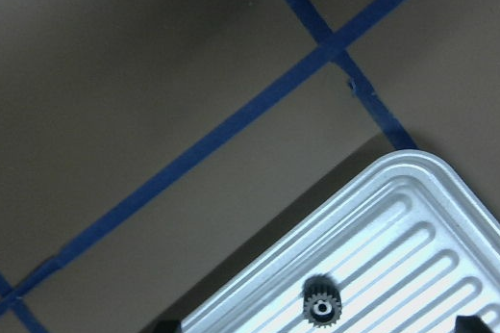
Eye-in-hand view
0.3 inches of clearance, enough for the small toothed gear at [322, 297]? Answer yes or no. No.
